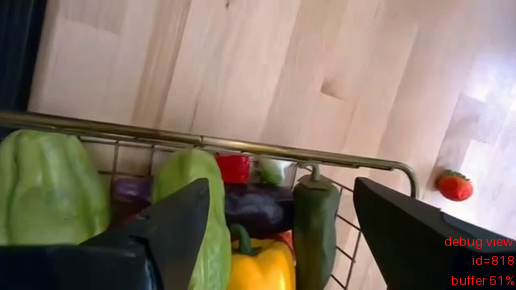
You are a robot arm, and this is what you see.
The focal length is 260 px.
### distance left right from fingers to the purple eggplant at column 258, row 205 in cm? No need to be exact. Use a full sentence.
The lateral offset of the purple eggplant at column 258, row 205 from the gripper fingertips is 1 cm left.

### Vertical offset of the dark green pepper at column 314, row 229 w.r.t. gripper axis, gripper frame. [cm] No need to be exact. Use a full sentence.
From the hand camera's perspective, the dark green pepper at column 314, row 229 is offset from the gripper centerline by 8 cm down.

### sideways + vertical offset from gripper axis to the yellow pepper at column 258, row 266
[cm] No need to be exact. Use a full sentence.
Lining up the fingers on the yellow pepper at column 258, row 266 means moving them 1 cm left and 9 cm down.

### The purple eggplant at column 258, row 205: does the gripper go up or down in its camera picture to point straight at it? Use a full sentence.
In this camera frame, the fingers aim at the purple eggplant at column 258, row 205 once they move down.

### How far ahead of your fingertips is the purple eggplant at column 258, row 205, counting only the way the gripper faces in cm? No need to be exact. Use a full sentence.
Moving straight along its axis, the tool tip reaches the level of the purple eggplant at column 258, row 205 after 10 cm.

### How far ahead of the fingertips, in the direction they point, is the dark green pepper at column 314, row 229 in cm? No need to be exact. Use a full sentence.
Moving straight along its axis, the tool tip reaches the level of the dark green pepper at column 314, row 229 after 7 cm.

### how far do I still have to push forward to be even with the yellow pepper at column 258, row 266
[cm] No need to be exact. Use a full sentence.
The approach-axis offset between the TCP and the yellow pepper at column 258, row 266 is 5 cm.

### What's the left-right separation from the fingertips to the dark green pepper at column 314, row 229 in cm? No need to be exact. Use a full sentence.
Lining my fingers up with the dark green pepper at column 314, row 229 takes a sideways move of 3 cm right.

